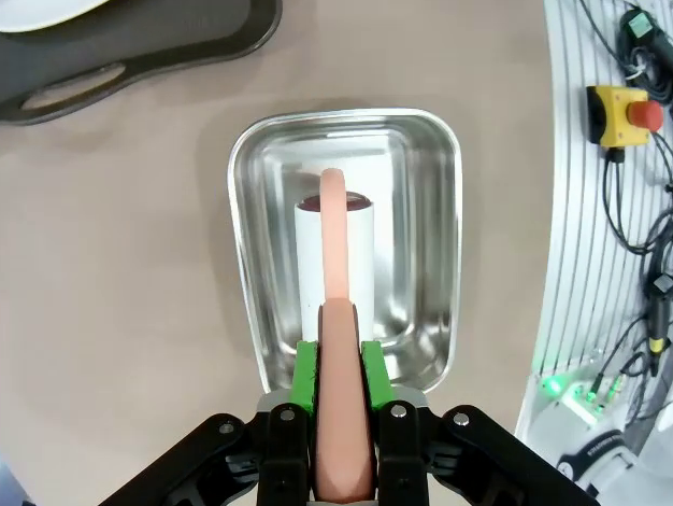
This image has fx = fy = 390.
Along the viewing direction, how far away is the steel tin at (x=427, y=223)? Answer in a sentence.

I'd estimate 260 mm.

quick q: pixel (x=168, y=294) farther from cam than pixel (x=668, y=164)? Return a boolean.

false

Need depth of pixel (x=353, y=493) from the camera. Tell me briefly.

88 mm or so.

